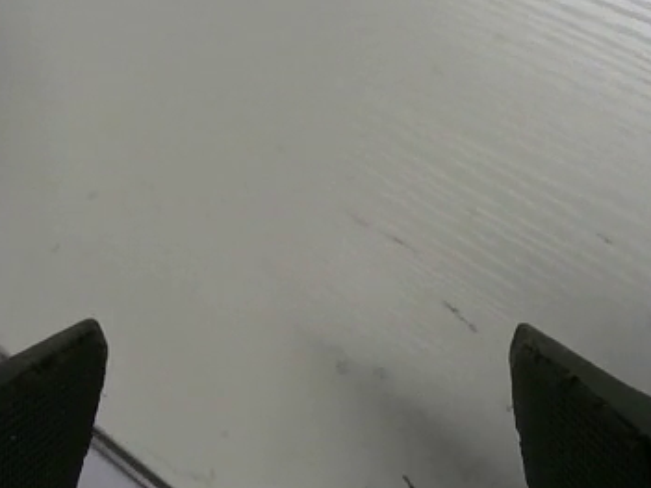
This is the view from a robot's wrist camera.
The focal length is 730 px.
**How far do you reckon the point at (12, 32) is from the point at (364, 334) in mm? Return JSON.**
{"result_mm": 222}

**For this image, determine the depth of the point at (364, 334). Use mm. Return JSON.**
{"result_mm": 283}

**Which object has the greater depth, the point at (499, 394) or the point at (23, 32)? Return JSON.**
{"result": "point at (23, 32)"}

